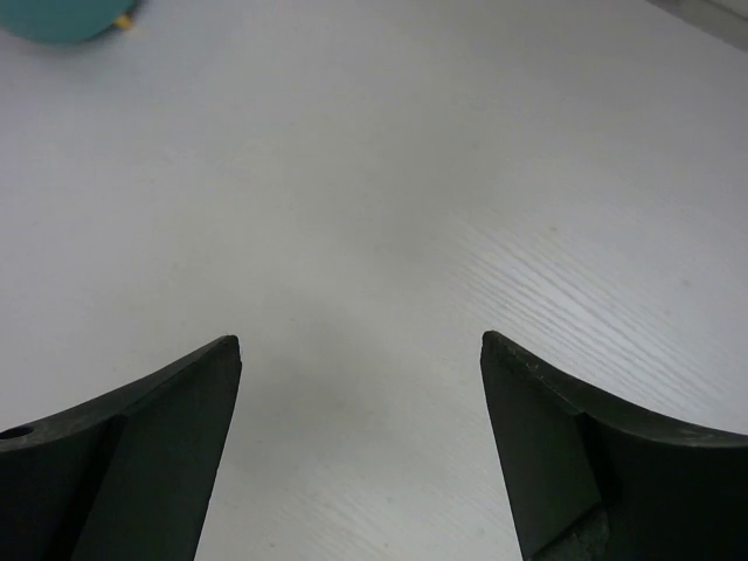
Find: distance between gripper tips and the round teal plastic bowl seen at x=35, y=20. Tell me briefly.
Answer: 13.8 in away.
